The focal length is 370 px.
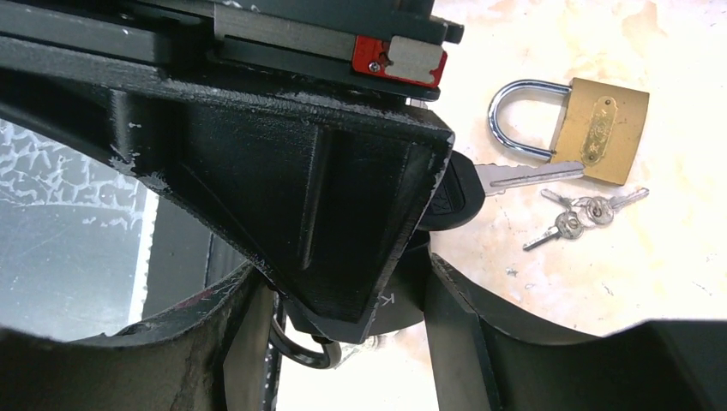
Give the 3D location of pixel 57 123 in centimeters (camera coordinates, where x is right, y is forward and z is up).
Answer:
(-5.8, 6.9, 1.6)

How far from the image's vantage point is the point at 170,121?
2.98 inches

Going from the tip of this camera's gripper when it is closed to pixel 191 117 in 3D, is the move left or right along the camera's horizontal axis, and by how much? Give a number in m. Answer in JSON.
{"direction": "left", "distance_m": 0.031}

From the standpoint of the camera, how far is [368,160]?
0.075 m

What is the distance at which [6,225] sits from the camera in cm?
33.5

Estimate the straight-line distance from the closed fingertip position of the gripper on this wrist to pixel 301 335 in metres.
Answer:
0.166

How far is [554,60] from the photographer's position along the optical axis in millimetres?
274

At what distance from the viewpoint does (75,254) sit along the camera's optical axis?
32.1 centimetres

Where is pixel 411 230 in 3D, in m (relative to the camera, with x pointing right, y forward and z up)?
(0.011, 0.086, -0.005)

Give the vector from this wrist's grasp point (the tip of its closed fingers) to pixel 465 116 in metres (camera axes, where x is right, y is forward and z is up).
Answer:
(0.082, 0.132, 0.091)

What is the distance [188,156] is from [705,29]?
34.9 centimetres

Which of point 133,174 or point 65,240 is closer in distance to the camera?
point 133,174

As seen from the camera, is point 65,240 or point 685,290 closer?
point 685,290

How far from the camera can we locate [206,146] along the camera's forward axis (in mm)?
80

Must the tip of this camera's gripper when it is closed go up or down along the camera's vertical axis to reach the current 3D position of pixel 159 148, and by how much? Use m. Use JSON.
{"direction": "up", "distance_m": 0.033}

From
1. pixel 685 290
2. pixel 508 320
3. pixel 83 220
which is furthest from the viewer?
pixel 83 220

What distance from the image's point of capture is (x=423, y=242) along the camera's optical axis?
0.125m

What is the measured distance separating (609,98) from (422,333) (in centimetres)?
20.9

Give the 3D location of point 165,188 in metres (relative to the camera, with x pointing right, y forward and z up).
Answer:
(-0.043, 0.081, 0.004)

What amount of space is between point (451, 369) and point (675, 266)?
24.0cm

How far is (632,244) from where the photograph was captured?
0.254m

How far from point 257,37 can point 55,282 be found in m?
0.367

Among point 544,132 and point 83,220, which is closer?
point 544,132

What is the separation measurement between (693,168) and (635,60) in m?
0.086

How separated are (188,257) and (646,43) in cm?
38.5

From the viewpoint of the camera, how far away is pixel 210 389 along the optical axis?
73 millimetres

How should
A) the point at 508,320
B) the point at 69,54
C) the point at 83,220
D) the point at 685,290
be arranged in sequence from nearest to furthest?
the point at 69,54, the point at 508,320, the point at 685,290, the point at 83,220
